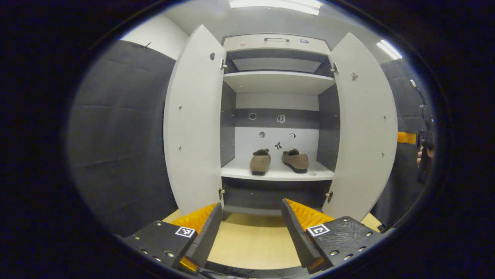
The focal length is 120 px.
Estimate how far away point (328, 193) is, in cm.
46.3
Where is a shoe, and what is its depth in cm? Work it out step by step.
Location: (260, 160)
Endpoints: (250, 162), (270, 162)
Apparent size = 270 - 250 = 20 px
True size ≈ 8.4 cm
Depth = focal length * true size / apparent size = 120 * 8.4 / 20 = 50.4 cm
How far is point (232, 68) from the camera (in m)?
0.58
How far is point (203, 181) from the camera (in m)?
0.38
